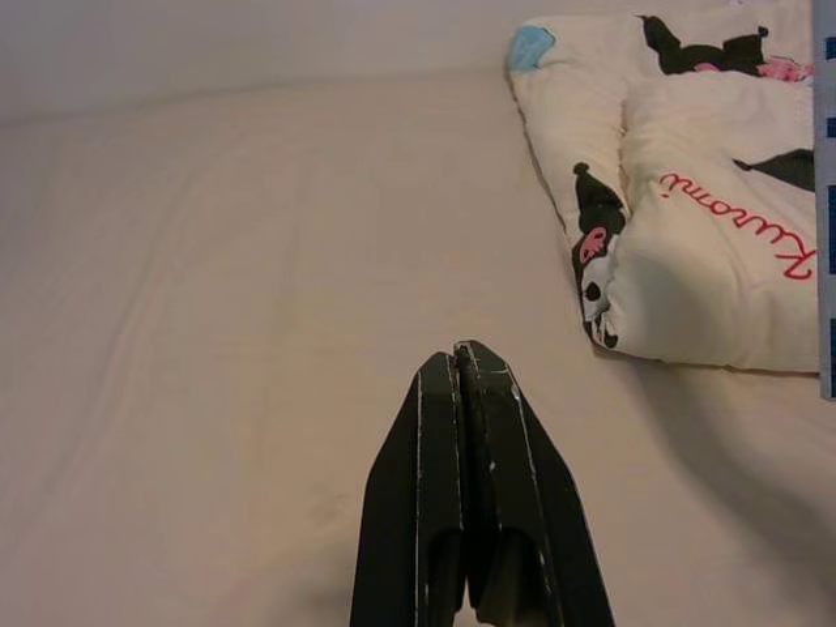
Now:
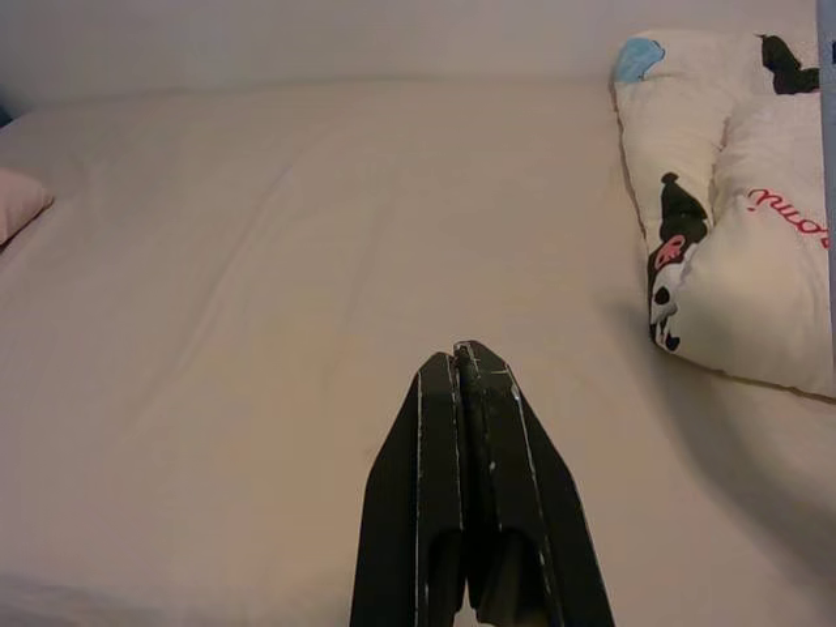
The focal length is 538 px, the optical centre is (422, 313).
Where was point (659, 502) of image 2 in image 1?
[623, 507]
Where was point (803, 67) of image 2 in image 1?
[684, 44]
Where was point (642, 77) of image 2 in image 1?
[536, 65]
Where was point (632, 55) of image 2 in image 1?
[524, 44]
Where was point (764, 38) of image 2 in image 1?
[645, 19]
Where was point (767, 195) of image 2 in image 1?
[677, 179]
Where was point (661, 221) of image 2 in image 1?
[579, 213]
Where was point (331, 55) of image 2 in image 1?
[209, 67]
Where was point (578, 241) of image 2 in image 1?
[500, 242]
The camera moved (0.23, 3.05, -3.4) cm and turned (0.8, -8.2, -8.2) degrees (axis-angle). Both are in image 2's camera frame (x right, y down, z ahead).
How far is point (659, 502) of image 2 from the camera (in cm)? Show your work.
In image 1: (623, 507)
Lens distortion: small
Corrected for the turn = (623, 507) rotated by (-0.8, 8.2, 8.2) degrees = (684, 563)
Shift in y = 563 - 502 = 61 px
Pixels from centre = 563 - 313 = 250 px
Depth = (focal length · move down - pixels from centre · move ahead) / shift = (538 · 3.05 - 250 · (-3.4)) / 61 = (1640.9 - (-850)) / 61 = 2490.9 / 61 = 40.8 cm
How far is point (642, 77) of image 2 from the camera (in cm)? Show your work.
In image 1: (536, 65)
Lens distortion: small
Corrected for the turn = (536, 65) rotated by (-0.8, 8.2, 8.2) degrees = (654, 88)
Shift in x = 654 - 642 = 12 px
Pixels from centre = 654 - 422 = 232 px
Depth = (focal length · move right - pixels from centre · move ahead) / shift = (538 · 0.23 - 232 · (-3.4)) / 12 = (123.74 - (-788.8)) / 12 = 912.54 / 12 = 76.0 cm
